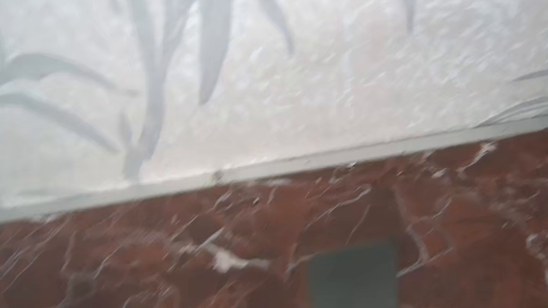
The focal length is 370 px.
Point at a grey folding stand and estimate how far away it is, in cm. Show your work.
Pixel: (353, 298)
Endpoints: (309, 304), (398, 297)
Apparent size = sqrt((398 - 309)^2 + (304 - 297)^2) = 89 px
Physical size: about 7.0 cm
Depth = focal length * physical size / apparent size = 370 * 7.0 / 89 = 29.1 cm
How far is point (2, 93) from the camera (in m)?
0.391
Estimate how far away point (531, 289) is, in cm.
35.3
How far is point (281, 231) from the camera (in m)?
0.426
